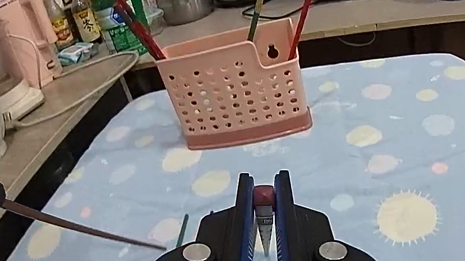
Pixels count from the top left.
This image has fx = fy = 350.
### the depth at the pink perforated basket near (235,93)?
Approx. 0.46 meters.

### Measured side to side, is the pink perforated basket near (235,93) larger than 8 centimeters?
Yep.

